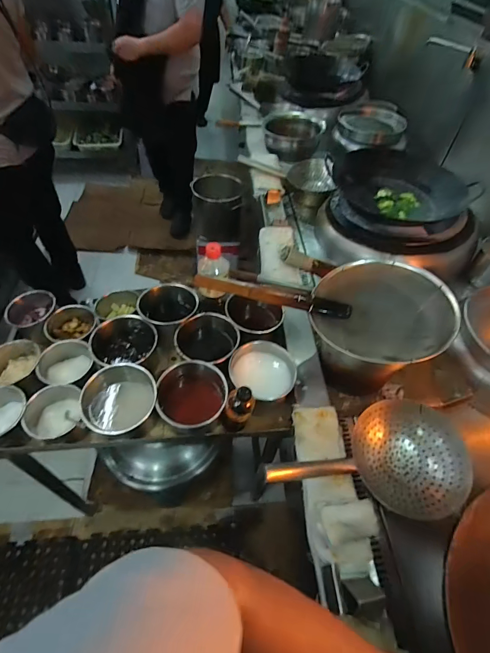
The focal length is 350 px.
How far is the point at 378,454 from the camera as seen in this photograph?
2.536 ft

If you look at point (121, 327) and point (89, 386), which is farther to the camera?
point (121, 327)

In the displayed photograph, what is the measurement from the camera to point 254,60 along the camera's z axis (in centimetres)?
226.3

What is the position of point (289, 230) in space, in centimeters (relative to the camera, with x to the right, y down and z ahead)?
(15.2, -32.7, 119.1)

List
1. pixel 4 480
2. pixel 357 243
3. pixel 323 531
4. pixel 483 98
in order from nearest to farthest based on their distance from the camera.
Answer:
pixel 323 531
pixel 357 243
pixel 483 98
pixel 4 480

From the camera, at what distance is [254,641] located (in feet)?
1.03

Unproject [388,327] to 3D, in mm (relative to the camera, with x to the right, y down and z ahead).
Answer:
(310, 3, 754)

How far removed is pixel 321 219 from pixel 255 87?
1.39 m

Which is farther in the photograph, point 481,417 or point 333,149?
point 333,149

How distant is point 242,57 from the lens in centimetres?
226.7

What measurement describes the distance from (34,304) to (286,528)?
1.11 m

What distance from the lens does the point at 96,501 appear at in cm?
124.3

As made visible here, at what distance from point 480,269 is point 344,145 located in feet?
3.16

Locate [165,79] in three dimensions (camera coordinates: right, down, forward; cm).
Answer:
(-41.2, -127.8, 180.9)

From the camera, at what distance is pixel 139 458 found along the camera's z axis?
109.9 centimetres

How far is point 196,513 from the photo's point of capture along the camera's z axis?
1325 millimetres

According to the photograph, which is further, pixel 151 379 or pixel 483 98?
pixel 483 98

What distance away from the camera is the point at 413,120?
1.68 metres

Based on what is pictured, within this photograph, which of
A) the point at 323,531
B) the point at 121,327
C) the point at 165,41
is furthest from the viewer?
the point at 165,41

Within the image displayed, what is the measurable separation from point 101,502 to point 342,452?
0.96m

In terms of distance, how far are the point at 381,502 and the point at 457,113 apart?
1.56 meters

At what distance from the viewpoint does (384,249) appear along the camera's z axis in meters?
1.13

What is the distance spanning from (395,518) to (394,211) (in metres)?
0.92
